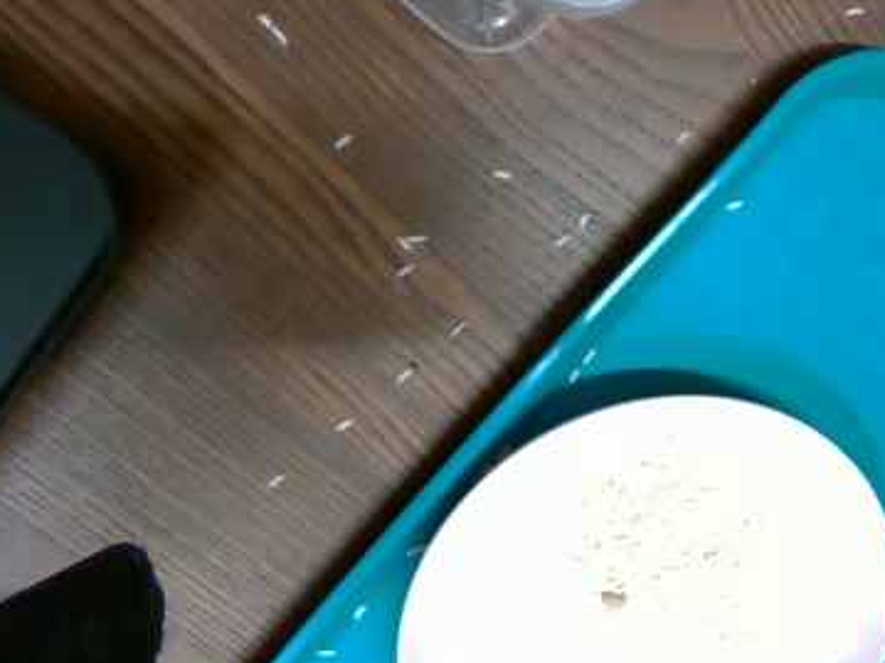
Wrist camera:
Should the camera pan right to bring the round white plate at 654,600 to the centre of the shot?
Answer: yes
If someone accidentally deleted half the image and the part of the teal tray at 873,284 vanished, which half went, right or left?
Answer: right
Would the teal tray at 873,284 mostly fit inside a crop of the image's left half?
Answer: no
If I push the round white plate at 654,600 from its left side, will it move away from the centre or toward the centre of the photo?
Answer: away from the centre
